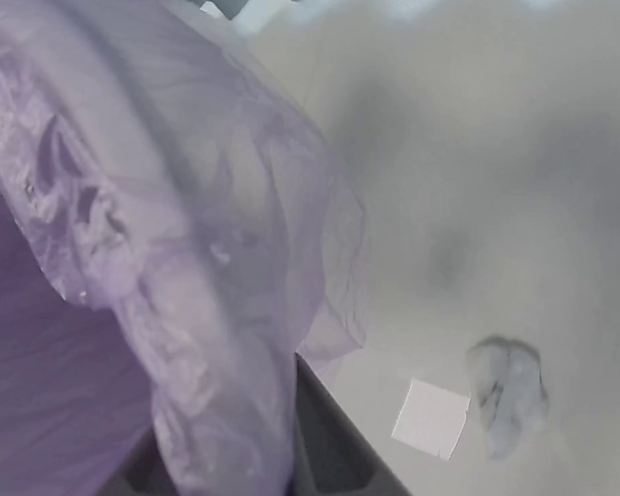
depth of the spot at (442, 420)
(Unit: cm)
It's about 39.5 cm away.
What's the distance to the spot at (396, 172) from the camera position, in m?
That's 0.466 m.
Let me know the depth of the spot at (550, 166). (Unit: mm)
Estimated at 376 mm.
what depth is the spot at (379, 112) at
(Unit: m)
Somewhere near 0.489 m.
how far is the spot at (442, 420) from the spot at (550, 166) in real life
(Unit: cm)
Straight line: 32.1 cm.
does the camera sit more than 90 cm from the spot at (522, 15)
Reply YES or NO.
NO.
